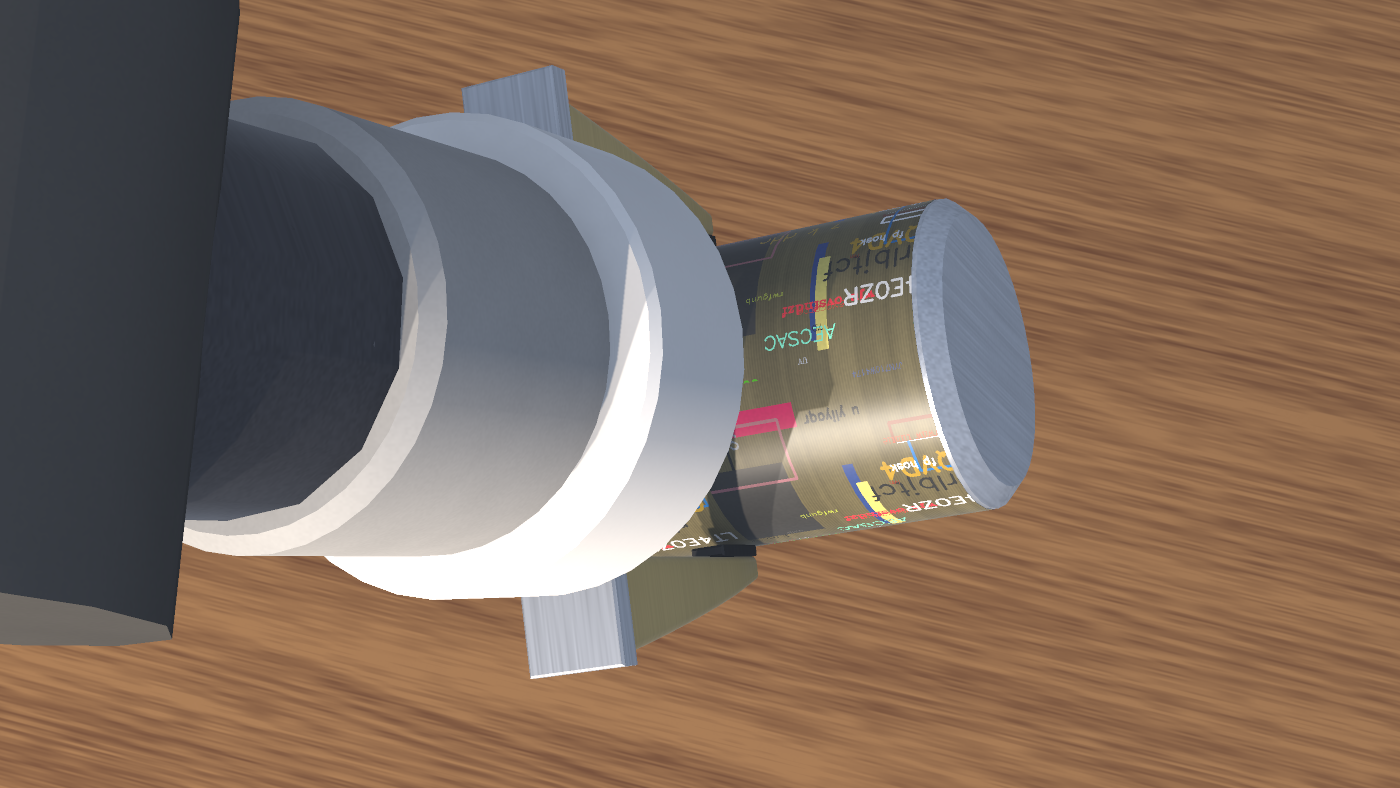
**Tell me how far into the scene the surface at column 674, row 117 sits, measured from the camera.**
That's 70.3 centimeters.

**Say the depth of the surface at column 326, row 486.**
Roughly 33.9 centimeters from the viewpoint.

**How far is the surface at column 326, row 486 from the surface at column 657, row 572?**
12.5 centimeters

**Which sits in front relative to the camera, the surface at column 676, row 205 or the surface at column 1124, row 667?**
The surface at column 676, row 205, by the look of it.

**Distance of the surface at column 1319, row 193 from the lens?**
69.2 centimeters or so.

